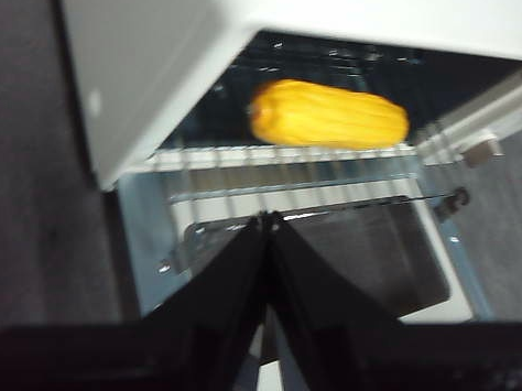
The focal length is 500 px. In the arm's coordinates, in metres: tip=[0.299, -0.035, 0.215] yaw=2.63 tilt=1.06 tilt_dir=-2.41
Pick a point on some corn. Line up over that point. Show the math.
Corn: at (327, 116)
Spot straight below the gripper: (84, 363)
Offset right in the image ≈ 0.083 m
Offset up in the image ≈ 0.116 m
Image right, in the arm's axes = (cos(yaw), sin(yaw)) = (cos(2.63), sin(2.63)) = (-0.872, 0.490)
Image up, in the arm's axes = (-sin(yaw), cos(yaw)) = (-0.490, -0.872)
Move = offset right · image right + offset up · image up = 0.083 · (-0.872, 0.490) + 0.116 · (-0.490, -0.872) = (-0.129, -0.060) m
Target = tip + move = (0.299, -0.035) + (-0.129, -0.060) = (0.170, -0.095) m
Distance to move = √((-0.129)² + (-0.060)²) = 0.142 m
Lined up before moving (within 0.02 m)? 0.142 ≥ 0.02, so no
